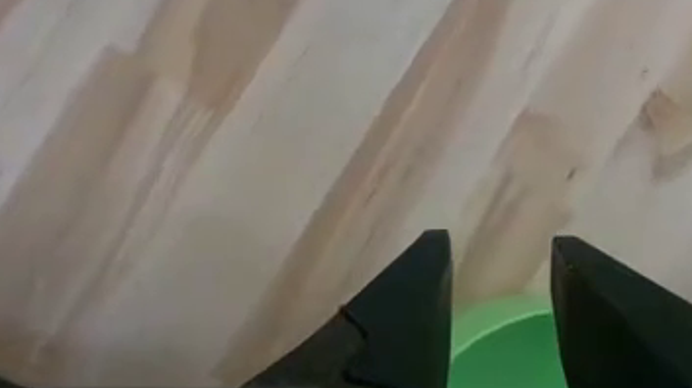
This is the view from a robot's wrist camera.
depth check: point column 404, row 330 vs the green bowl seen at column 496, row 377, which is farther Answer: The green bowl seen at column 496, row 377.
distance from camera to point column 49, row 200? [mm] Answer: 222 millimetres.
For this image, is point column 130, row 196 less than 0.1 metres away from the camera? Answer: No.
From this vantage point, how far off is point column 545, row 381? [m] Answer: 0.258 metres.
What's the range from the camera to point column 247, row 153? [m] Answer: 0.228 metres.
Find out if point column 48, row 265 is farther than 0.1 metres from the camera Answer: Yes.
